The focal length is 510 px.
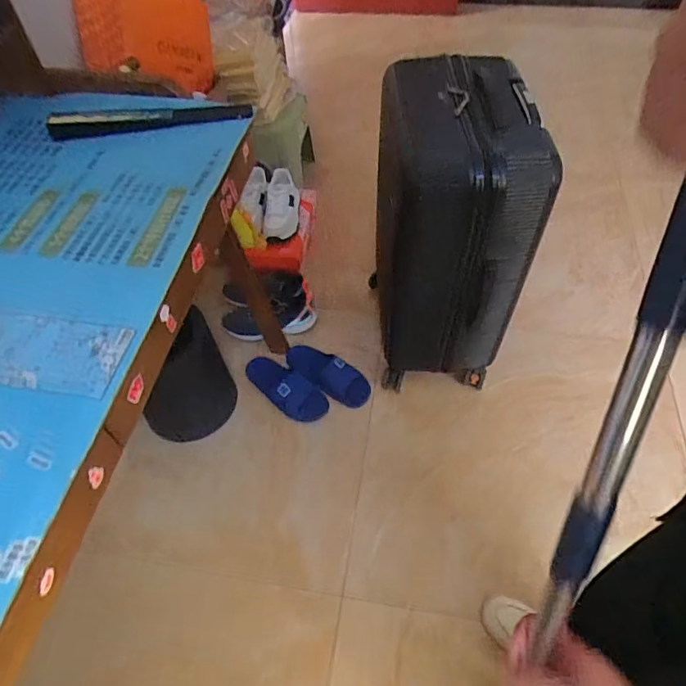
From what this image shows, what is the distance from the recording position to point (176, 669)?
1071mm

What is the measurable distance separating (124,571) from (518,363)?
1.135 metres

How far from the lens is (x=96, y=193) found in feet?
2.402

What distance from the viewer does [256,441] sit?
137.7cm

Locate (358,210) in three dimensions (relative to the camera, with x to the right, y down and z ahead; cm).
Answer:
(7.1, -58.9, 226.7)

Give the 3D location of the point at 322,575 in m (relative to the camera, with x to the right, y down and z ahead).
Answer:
(-0.048, 0.533, 1.164)

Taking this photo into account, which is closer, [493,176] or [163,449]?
[493,176]

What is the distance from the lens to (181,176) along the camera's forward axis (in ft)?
2.433

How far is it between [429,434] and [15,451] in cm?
102.8

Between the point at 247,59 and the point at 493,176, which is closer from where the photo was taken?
the point at 493,176

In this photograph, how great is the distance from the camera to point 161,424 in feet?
4.177

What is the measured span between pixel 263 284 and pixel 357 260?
1.934ft

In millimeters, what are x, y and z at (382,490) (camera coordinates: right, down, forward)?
(100, 371, 1277)

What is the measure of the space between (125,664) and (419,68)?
1.359 metres

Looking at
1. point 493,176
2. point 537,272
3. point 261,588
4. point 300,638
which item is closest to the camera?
point 493,176

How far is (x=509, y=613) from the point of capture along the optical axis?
1048 millimetres

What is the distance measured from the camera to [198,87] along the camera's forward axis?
4.522ft

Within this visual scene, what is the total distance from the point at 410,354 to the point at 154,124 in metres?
0.794

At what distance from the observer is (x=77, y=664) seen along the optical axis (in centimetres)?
103.0

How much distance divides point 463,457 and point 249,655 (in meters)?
0.679

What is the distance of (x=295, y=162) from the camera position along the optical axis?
6.033 ft

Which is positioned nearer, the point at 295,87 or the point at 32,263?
the point at 32,263

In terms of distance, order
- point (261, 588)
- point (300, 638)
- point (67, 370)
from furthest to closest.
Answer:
point (261, 588) > point (300, 638) > point (67, 370)
